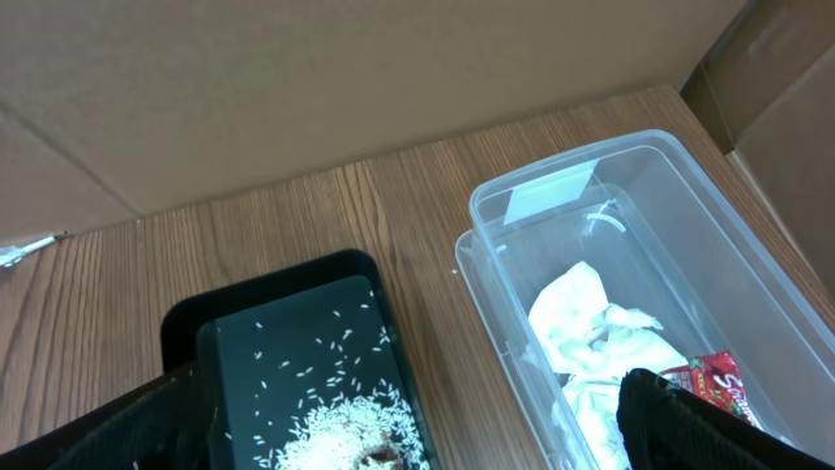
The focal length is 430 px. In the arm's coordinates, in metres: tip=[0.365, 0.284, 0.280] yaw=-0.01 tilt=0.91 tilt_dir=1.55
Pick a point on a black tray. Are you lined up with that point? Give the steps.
Black tray: pixel (282, 304)
Where the gripper would land, going straight down: (409, 425)
Error right in the picture ≈ -0.122 m
Error up in the picture ≈ 0.103 m
Picture right, in the arm's axes = (cos(yaw), sin(yaw)) = (cos(-0.01), sin(-0.01)) = (1.000, -0.010)
Picture up, in the arm's axes = (-sin(yaw), cos(yaw)) = (0.010, 1.000)
Move = error right * picture right + error up * picture up = -0.122 * (1.000, -0.010) + 0.103 * (0.010, 1.000) = (-0.121, 0.104) m
New position = tip + move = (0.365, 0.284) + (-0.121, 0.104) = (0.244, 0.388) m
Distance to move = sqrt((-0.121)^2 + 0.104^2) = 0.160 m
Lined up (within 0.02 m)? 0.160 >= 0.02, so no
